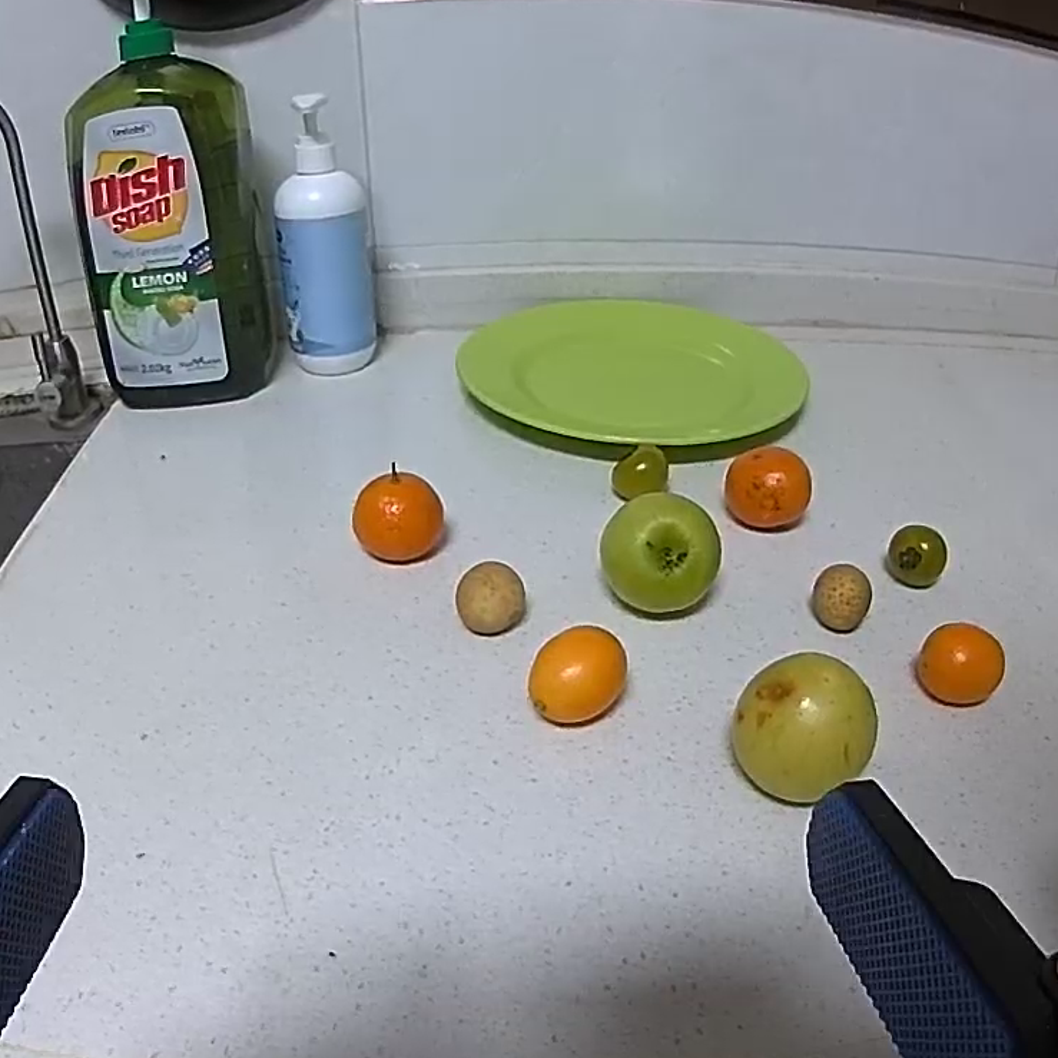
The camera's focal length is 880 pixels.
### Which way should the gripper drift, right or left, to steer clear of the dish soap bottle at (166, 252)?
right

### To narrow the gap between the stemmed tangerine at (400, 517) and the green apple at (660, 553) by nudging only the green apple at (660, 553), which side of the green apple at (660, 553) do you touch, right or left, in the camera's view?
right

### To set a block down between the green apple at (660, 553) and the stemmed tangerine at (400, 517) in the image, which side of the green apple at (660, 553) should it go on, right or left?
left

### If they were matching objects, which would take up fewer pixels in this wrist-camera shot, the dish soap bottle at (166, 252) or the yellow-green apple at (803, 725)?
the dish soap bottle

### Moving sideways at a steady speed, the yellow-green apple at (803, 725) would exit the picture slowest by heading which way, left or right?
left

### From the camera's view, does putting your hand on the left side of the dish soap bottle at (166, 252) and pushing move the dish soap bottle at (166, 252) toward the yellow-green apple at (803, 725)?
yes

